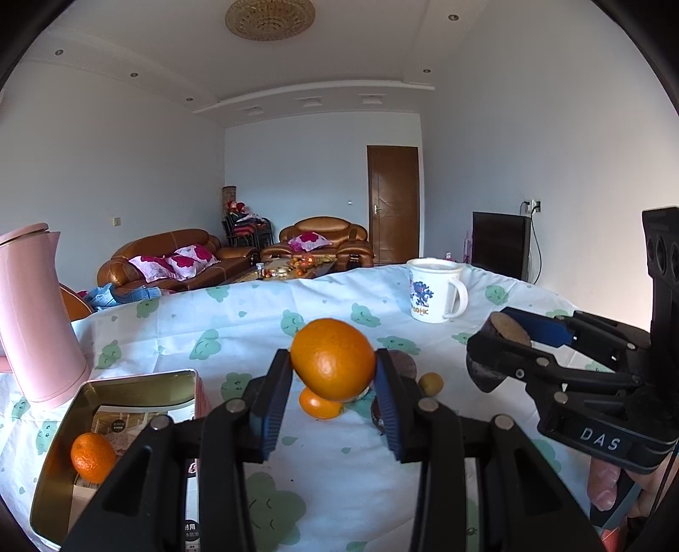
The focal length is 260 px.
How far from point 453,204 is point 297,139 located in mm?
2804

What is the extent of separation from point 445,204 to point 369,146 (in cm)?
171.0

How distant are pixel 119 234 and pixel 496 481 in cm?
314.3

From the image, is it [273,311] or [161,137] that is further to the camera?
[161,137]

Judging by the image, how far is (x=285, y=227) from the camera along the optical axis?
4279mm

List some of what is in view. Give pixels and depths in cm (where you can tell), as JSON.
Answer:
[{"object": "pink kettle", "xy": [36, 314]}, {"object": "cloth", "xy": [254, 322], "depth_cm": 40.5}, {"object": "mandarin", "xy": [93, 458]}, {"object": "gold-lined pink tin", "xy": [136, 384], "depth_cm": 19.8}, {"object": "large orange", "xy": [333, 365], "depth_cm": 10.1}, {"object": "yellowish fruit", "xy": [430, 384], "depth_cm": 24.1}]

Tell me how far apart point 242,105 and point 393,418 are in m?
4.462

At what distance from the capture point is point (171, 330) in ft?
1.144

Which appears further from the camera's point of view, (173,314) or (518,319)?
(173,314)

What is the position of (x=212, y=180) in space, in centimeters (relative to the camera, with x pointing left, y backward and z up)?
(204.0, -379.5, 187.5)

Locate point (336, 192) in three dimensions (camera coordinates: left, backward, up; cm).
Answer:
(-7.2, -410.3, 161.9)

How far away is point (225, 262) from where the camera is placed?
2966mm

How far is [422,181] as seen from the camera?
391.6cm

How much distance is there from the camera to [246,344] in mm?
357

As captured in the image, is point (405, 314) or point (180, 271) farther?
point (180, 271)

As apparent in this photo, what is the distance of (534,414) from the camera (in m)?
0.182

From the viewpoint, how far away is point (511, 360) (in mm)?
106

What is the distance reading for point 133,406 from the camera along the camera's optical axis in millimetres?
201
